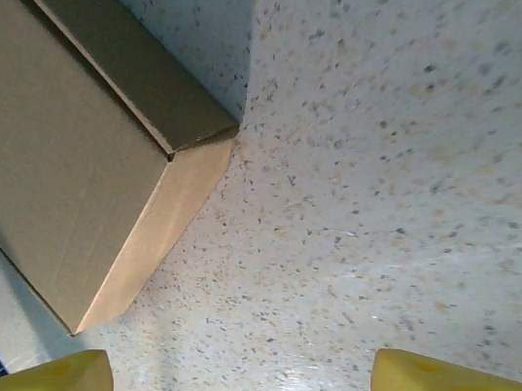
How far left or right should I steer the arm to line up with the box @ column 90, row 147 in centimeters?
left: 6.1 cm
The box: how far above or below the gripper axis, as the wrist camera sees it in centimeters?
up: 3.4 cm
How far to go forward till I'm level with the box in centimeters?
~8.4 cm
